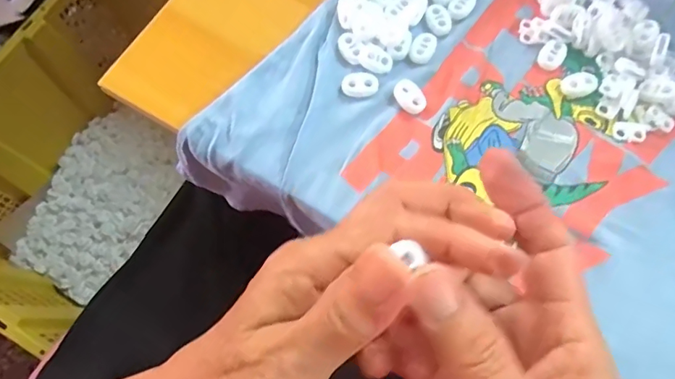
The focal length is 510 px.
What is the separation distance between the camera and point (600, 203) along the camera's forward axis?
29.9cm

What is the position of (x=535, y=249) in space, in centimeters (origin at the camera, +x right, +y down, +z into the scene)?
(7.8, 2.4, 20.0)

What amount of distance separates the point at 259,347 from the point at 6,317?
1.707 feet

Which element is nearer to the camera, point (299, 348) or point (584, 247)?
point (299, 348)

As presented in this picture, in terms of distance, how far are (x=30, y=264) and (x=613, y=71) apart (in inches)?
32.34

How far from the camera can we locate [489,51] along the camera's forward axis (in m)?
0.33

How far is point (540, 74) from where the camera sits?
0.33 m

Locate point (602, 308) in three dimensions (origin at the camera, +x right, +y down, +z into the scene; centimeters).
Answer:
(14.6, 6.6, 28.1)

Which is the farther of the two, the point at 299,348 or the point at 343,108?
the point at 343,108

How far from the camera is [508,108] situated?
1.050ft

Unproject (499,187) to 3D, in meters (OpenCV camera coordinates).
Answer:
(0.065, -0.001, 0.205)

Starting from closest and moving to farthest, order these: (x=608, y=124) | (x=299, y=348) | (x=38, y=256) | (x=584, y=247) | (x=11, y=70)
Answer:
(x=299, y=348), (x=584, y=247), (x=608, y=124), (x=11, y=70), (x=38, y=256)

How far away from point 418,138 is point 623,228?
130mm

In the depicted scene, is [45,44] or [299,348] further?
[45,44]

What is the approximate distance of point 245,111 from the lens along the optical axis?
0.31 m

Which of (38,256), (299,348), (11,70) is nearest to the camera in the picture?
(299,348)

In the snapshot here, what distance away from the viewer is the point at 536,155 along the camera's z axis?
308mm

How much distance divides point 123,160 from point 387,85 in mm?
633

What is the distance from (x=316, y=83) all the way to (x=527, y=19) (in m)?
0.15

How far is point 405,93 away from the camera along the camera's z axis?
0.32m

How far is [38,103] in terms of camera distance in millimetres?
738

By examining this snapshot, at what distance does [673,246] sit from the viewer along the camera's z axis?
0.29 meters

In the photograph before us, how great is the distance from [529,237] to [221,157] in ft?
0.61
